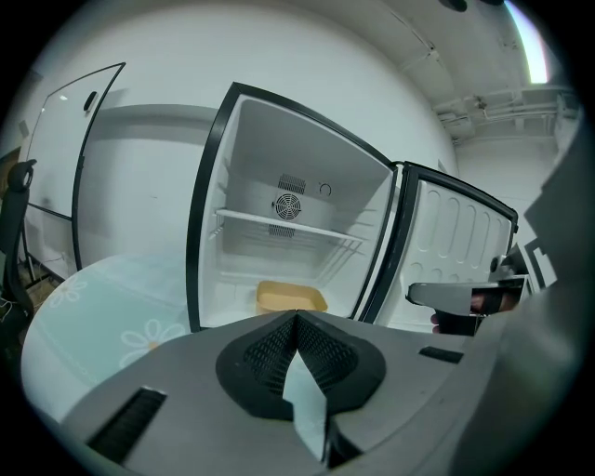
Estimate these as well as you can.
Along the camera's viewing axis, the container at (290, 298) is 36.9 cm out.
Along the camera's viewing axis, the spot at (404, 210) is 27.3 cm out.
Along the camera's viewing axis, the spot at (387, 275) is 29.5 cm out.
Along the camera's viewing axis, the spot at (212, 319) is 24.0 cm out.
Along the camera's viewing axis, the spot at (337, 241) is 46.2 cm out.
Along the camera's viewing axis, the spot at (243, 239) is 41.4 cm out.
